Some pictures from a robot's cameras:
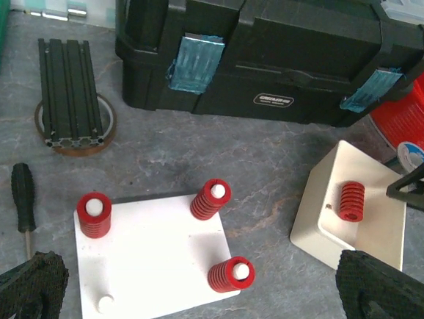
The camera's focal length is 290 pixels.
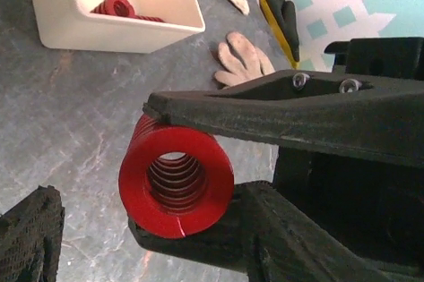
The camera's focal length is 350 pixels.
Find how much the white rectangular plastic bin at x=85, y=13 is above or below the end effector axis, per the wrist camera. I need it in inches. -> 0.9 up
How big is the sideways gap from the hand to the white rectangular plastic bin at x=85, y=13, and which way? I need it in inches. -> 2.4 left
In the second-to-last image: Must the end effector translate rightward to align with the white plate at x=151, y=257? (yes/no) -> No.
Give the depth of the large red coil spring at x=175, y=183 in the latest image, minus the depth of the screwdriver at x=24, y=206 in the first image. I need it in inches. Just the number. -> -6.7
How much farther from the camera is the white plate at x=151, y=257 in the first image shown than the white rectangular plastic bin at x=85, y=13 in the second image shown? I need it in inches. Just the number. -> 2.0
